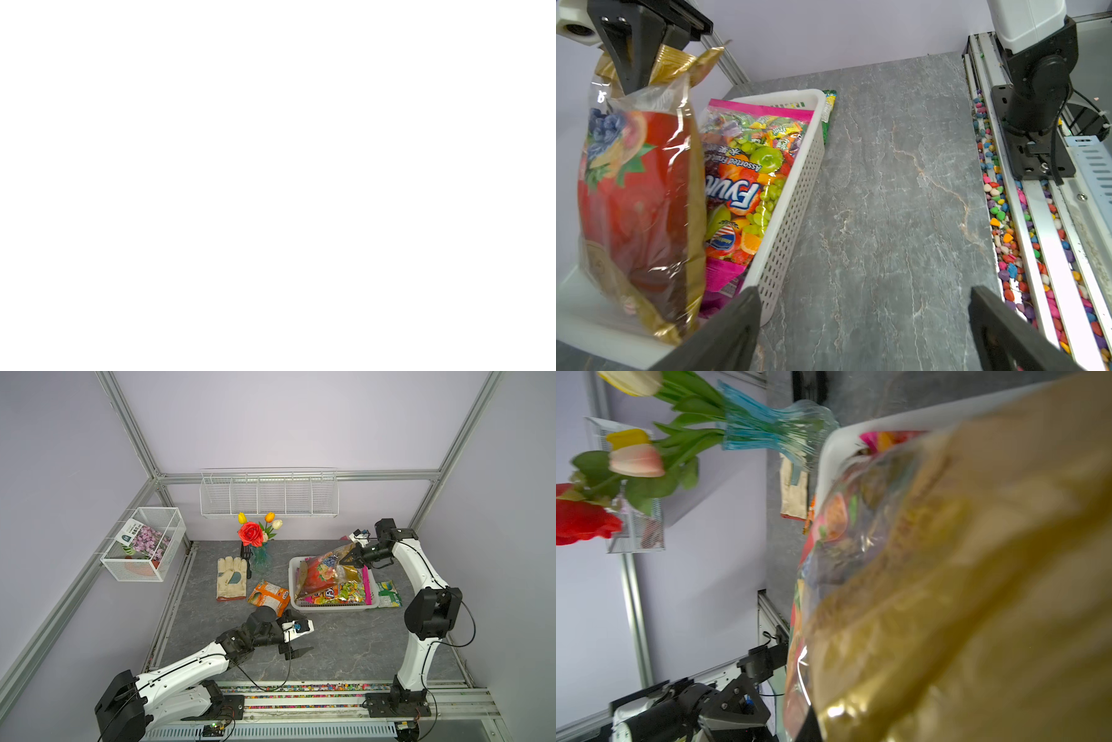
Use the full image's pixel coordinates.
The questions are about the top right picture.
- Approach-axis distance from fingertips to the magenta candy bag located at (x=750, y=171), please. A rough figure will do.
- 20 cm
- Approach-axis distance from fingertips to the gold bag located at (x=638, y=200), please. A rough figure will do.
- 8 cm
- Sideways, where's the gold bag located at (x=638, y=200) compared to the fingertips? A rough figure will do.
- left by 18 cm
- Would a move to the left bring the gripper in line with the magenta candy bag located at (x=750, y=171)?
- yes
